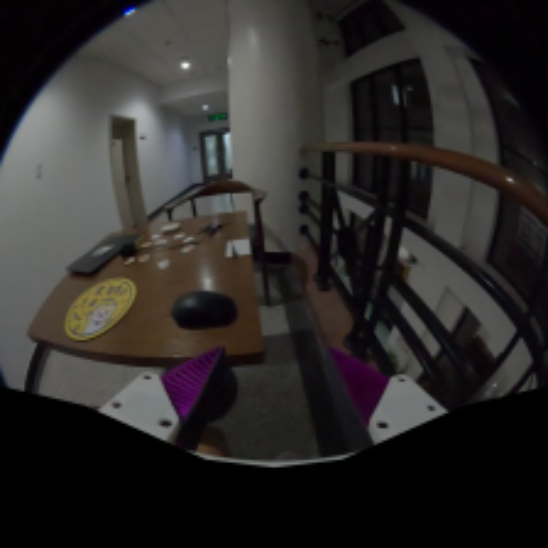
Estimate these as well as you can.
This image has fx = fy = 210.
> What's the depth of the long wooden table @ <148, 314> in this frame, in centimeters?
Roughly 34.6 centimeters from the viewpoint.
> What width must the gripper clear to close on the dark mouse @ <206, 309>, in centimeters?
I'd estimate 5.9 centimeters.
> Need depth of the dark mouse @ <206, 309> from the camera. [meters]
It's 0.324 meters away.
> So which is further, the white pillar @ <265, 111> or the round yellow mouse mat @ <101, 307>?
The white pillar is the more distant one.
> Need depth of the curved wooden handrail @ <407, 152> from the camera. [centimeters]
Somewhere near 36.3 centimeters.
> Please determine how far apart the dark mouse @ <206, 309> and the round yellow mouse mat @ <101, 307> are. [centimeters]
About 27.9 centimeters.
